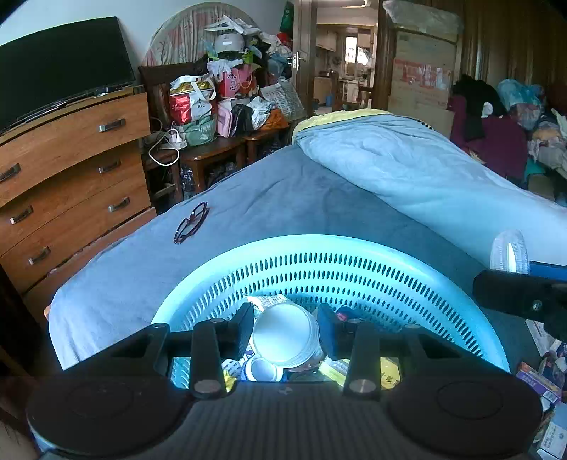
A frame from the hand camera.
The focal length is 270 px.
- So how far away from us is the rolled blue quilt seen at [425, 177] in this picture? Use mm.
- The camera is 628 mm from the rolled blue quilt seen at [425, 177].
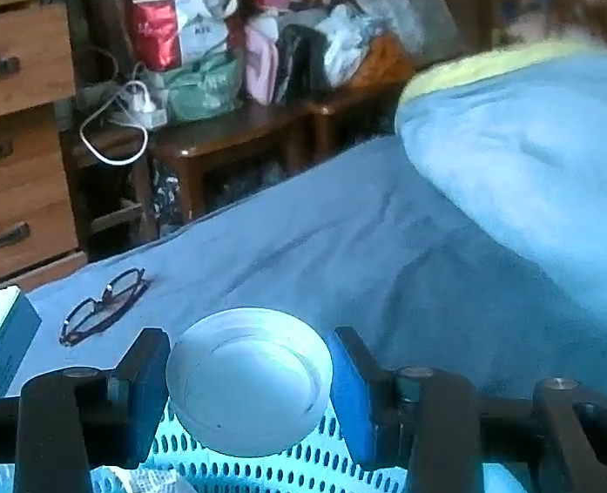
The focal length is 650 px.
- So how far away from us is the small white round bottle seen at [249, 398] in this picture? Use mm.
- The camera is 134 mm from the small white round bottle seen at [249, 398].
